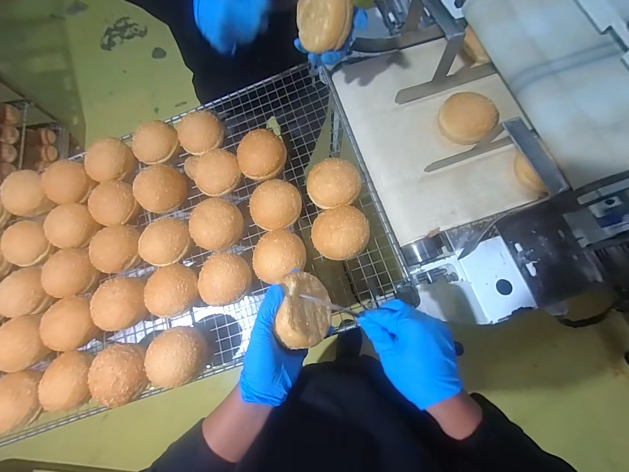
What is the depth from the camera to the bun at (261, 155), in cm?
50.9
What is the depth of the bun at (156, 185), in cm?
53.0
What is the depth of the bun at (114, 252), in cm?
51.2
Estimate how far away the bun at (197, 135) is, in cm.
54.7
